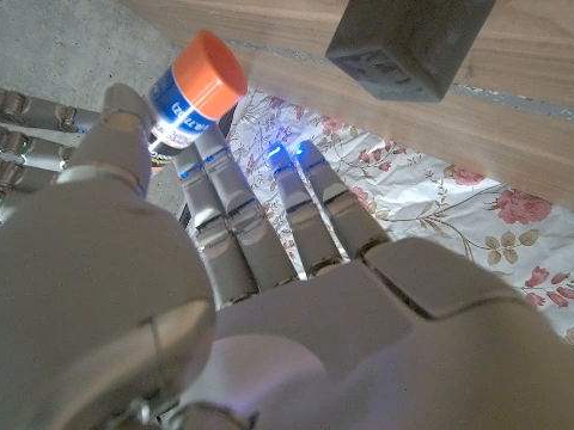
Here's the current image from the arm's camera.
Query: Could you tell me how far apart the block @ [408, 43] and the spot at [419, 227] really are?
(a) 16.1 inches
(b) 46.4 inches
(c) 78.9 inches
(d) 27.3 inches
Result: (a)
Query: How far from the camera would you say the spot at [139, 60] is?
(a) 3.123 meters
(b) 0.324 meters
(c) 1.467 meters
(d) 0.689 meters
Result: (d)
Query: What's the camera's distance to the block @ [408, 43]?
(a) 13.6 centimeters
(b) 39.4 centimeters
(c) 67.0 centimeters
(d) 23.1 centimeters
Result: (a)
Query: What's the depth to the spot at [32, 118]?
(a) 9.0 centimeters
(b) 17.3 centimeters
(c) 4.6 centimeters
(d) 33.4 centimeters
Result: (b)
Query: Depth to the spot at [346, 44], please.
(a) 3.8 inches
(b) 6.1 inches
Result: (b)
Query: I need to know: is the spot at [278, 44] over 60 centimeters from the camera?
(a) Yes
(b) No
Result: (b)
